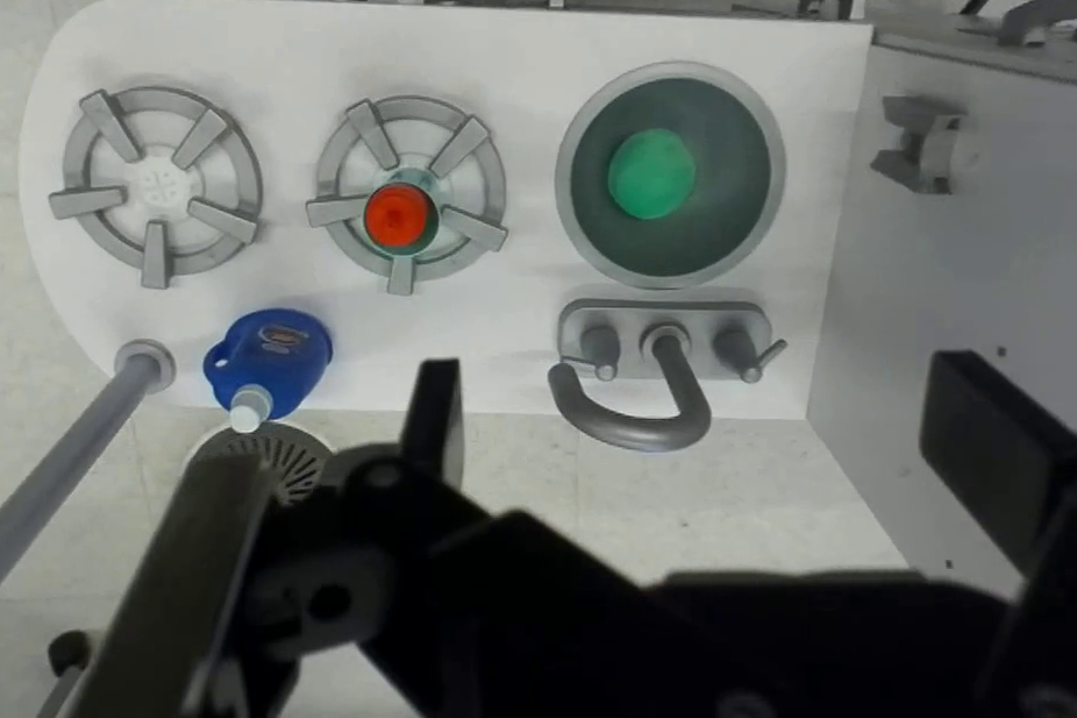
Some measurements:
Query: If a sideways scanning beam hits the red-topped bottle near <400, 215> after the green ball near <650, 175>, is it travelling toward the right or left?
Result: Left
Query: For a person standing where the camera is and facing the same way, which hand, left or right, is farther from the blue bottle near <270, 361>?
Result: Right
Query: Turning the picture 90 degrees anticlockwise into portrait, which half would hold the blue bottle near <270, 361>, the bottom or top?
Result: Bottom
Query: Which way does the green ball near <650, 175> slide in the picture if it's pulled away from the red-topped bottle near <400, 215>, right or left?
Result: Right
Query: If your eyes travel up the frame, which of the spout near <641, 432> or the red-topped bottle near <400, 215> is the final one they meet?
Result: The red-topped bottle
